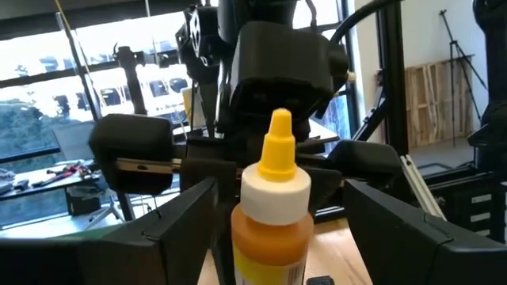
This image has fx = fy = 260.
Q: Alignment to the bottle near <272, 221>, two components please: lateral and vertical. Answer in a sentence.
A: The end effector points straight at the bottle near <272, 221> after shifting 0.4 centimetres left and 0.3 centimetres down.
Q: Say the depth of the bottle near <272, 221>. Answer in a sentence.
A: The camera sees the bottle near <272, 221> at a depth of 9.4 centimetres.
